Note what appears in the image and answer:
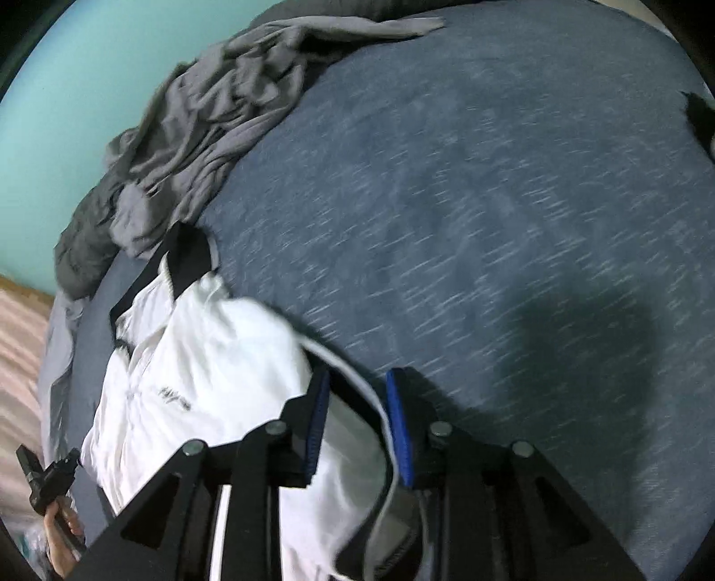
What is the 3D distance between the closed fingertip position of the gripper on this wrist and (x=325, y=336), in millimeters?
32

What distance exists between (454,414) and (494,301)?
0.052 metres

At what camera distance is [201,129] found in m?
0.291

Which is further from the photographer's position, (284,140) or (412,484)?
(284,140)

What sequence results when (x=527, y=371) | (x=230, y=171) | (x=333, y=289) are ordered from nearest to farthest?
(x=527, y=371), (x=333, y=289), (x=230, y=171)

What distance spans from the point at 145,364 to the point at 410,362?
273 mm

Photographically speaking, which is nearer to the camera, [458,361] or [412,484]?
[412,484]

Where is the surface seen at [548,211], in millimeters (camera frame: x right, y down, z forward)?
(98, -48, 108)

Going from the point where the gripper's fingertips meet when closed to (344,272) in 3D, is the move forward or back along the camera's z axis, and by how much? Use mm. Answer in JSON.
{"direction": "forward", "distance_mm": 27}

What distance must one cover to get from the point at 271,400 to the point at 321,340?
42mm

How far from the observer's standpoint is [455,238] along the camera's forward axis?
5.11 inches

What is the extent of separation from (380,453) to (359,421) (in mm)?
18

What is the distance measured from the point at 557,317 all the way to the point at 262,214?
23.4 centimetres

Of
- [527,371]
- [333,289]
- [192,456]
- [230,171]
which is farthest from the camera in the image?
[230,171]

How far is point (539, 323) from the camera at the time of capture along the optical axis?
0.097 m

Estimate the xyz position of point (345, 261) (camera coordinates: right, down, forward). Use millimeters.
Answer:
(-7, -26, 159)

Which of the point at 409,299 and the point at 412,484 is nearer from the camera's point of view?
the point at 412,484

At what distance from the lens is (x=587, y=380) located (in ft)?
0.258

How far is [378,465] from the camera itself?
0.107 meters

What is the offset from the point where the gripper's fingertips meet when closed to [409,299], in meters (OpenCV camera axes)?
(0.024, -0.040, 0.002)

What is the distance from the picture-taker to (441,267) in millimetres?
128

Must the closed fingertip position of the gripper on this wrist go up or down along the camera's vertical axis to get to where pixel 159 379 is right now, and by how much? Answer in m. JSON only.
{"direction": "down", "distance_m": 0.030}

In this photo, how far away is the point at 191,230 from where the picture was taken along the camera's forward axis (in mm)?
253

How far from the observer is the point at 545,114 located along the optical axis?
124 millimetres

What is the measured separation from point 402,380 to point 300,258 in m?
0.110

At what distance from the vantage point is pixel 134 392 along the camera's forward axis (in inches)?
8.84

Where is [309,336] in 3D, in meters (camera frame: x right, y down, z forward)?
(-0.027, 0.017, 0.151)
